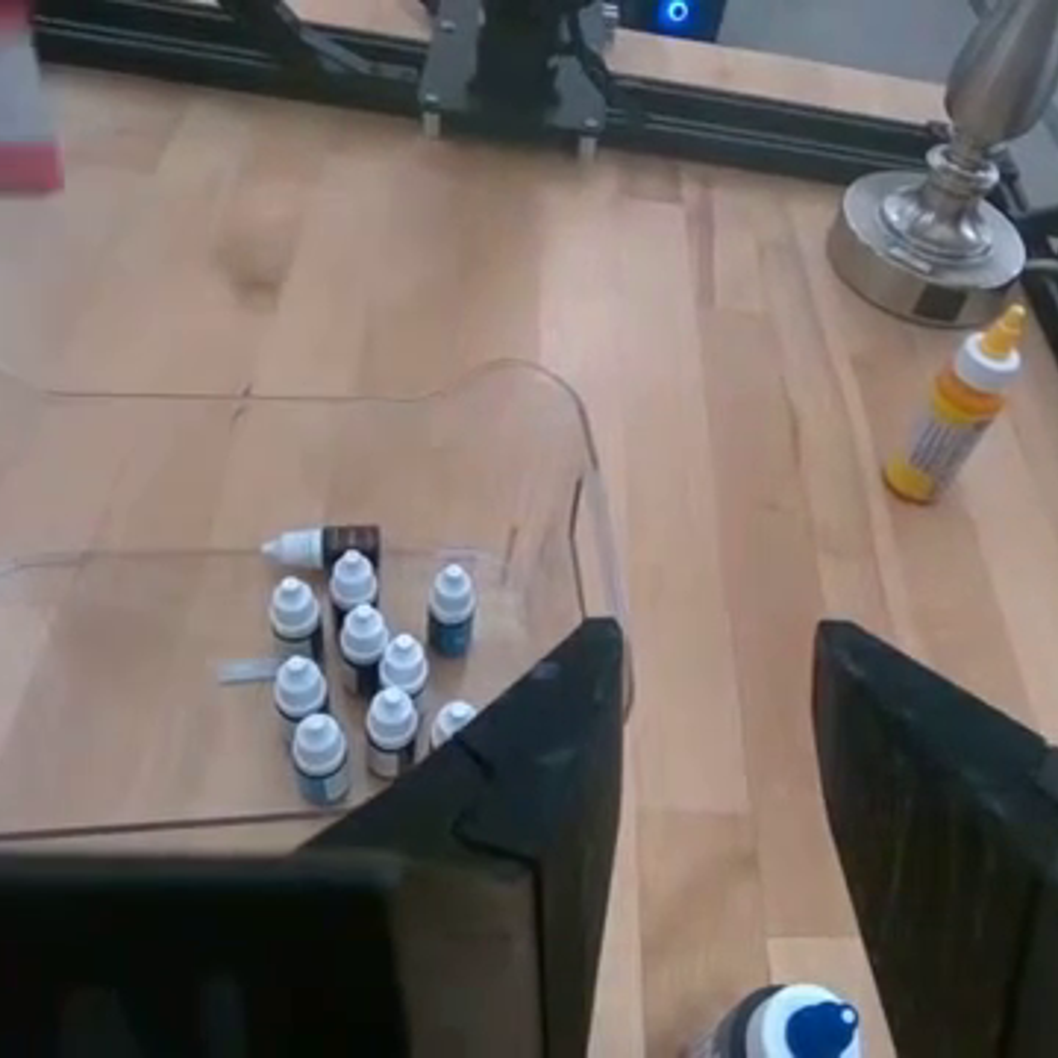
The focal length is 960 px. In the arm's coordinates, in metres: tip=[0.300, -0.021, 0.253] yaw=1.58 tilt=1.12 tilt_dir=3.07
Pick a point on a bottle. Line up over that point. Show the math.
Bottle: pixel (965, 395)
Where the gripper would land: below the image
Error right in the image ~ 0.179 m
Error up in the image ~ 0.299 m
Image right, in the arm's axes = (cos(yaw), sin(yaw)) = (cos(1.58), sin(1.58)) = (-0.009, 1.000)
Image up, in the arm's axes = (-sin(yaw), cos(yaw)) = (-1.000, -0.009)
Move = error right * image right + error up * image up = 0.179 * (-0.009, 1.000) + 0.299 * (-1.000, -0.009) = (-0.301, 0.176) m
New position = tip + move = (0.300, -0.021) + (-0.301, 0.176) = (-0.001, 0.155) m
Length of the move = sqrt((-0.301)**2 + 0.176**2) = 0.349 m
Lined up already (within 0.02 m)? 0.349 >= 0.02, so no
